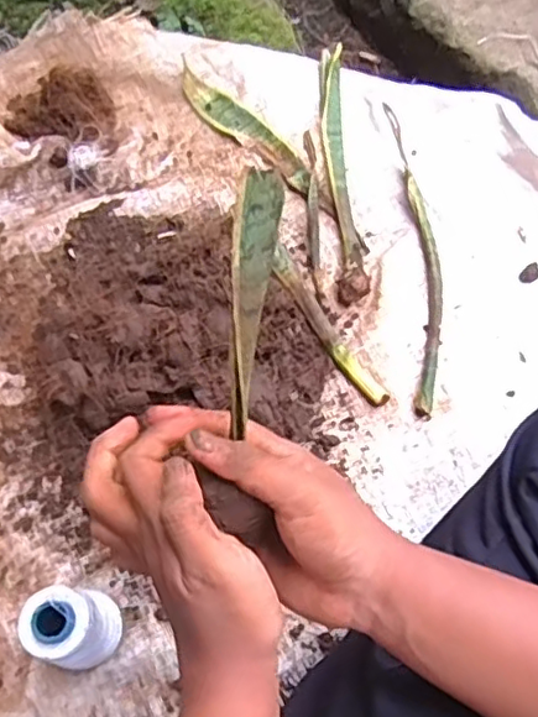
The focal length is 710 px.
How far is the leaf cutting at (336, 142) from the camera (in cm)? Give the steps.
Endpoints: (326, 49), (350, 268)
Physical size ≈ 22.6 cm
Size in pixels = √((350 − 326)² + (268 − 49)²) = 220 px
Depth = focal length × physical size / size in pixels = 710 × 22.6 / 220 = 72.9 cm
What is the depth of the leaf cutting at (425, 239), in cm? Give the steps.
Endpoints: (396, 115), (429, 417)
Physical size ≈ 29.5 cm
Size in pixels = √((429 − 396)² + (417 − 115)²) = 304 px
Depth = focal length × physical size / size in pixels = 710 × 29.5 / 304 = 68.9 cm
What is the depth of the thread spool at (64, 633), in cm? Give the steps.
Endpoints: (17, 628), (123, 628)
Physical size ≈ 7.4 cm
Size in pixels = 123 − 17 = 106 px
Depth = focal length × physical size / size in pixels = 710 × 7.4 / 106 = 49.6 cm
